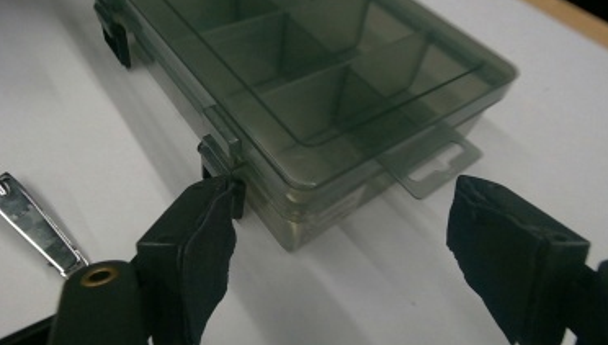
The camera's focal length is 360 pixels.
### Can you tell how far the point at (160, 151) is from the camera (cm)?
~17.3 cm

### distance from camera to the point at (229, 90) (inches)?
~5.1 in

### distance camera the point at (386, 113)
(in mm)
~133 mm

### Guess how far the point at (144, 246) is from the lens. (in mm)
~64 mm

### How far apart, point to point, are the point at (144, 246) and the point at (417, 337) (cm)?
~11.2 cm

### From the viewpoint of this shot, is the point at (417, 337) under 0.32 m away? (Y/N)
Y

